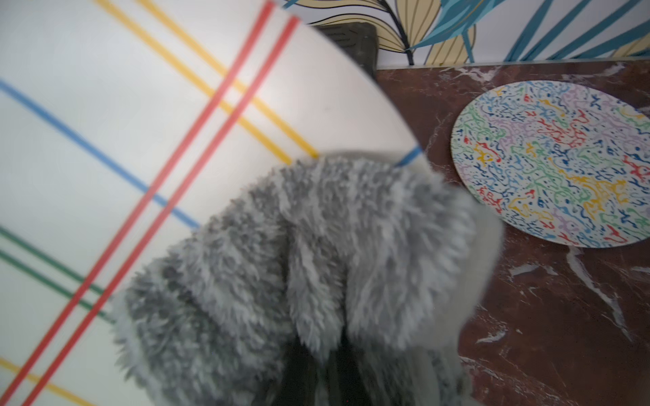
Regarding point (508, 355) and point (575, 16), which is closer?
point (508, 355)

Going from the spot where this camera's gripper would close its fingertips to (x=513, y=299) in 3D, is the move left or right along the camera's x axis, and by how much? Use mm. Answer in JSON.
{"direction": "right", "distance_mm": 227}

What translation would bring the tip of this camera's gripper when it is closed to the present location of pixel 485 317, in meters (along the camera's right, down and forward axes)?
(0.193, 0.077, 0.170)

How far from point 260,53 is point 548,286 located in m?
0.373

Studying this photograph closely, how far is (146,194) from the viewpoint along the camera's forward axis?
0.265 feet

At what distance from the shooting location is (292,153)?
80 millimetres

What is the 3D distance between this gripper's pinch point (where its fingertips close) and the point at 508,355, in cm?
27.8

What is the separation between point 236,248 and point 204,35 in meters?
0.063

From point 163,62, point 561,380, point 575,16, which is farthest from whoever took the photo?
point 575,16

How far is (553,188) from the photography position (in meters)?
0.302

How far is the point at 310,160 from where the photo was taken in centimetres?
8.1

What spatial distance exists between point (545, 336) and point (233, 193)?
353mm

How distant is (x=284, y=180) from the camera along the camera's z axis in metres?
0.081

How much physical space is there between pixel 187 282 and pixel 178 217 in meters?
0.022

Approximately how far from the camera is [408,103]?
414 mm

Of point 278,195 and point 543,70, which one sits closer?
point 278,195

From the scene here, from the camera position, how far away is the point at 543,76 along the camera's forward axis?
383 millimetres

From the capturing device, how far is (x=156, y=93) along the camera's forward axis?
73mm

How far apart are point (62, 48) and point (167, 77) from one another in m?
0.028

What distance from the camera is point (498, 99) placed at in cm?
37.3

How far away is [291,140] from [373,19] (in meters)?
0.463

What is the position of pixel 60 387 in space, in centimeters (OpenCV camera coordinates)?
(-11.1, 7.5, 9.8)

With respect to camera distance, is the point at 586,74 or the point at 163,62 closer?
the point at 163,62

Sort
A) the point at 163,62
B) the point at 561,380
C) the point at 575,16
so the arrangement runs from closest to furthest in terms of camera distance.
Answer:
1. the point at 163,62
2. the point at 561,380
3. the point at 575,16

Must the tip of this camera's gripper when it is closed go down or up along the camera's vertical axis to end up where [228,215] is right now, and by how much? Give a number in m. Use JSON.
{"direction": "up", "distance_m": 0.045}

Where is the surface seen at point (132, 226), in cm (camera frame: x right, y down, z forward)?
(-6.8, 0.9, 8.4)

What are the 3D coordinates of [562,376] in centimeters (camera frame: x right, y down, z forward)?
(25.0, 16.9, 23.4)
